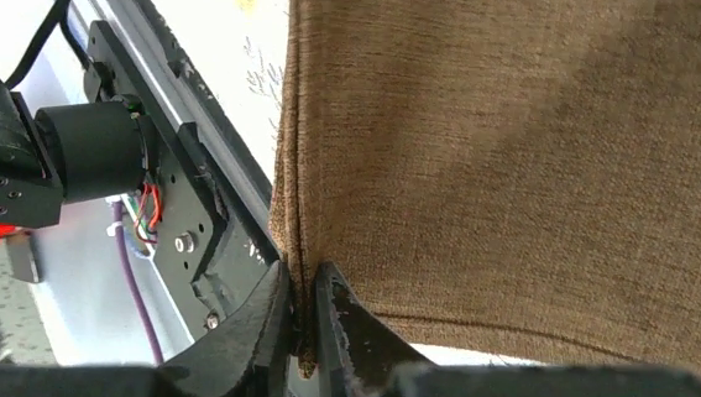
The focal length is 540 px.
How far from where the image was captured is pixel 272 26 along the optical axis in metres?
0.246

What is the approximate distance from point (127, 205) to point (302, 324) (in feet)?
1.146

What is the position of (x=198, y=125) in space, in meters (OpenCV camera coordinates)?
(-0.093, -0.044, 0.319)

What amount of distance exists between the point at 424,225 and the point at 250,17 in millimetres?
153

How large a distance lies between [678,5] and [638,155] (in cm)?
3.6

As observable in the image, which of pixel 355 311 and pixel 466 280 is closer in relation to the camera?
pixel 355 311

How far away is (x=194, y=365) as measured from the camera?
0.251 ft

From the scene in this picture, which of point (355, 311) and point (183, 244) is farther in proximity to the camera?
point (183, 244)

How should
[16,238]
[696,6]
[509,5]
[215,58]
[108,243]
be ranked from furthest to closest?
[16,238], [108,243], [215,58], [509,5], [696,6]

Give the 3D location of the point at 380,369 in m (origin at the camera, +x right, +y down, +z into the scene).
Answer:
(0.002, 0.011, 0.034)

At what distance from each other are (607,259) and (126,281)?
40.7 cm

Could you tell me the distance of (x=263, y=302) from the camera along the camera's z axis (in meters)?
0.107

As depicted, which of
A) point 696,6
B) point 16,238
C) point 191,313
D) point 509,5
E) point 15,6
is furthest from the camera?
point 16,238

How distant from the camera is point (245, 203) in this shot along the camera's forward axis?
0.988 feet

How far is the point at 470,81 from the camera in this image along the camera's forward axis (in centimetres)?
15.6

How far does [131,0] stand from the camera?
1.136 ft

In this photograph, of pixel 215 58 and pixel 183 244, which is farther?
pixel 183 244

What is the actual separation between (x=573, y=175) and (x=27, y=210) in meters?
0.281

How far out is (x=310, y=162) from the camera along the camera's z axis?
132 millimetres

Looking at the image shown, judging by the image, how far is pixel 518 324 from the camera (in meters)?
0.171

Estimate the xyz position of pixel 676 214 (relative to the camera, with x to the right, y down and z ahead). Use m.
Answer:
(0.083, 0.004, 0.142)

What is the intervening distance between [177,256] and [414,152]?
0.242 metres

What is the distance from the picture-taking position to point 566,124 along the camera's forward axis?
14.7 centimetres
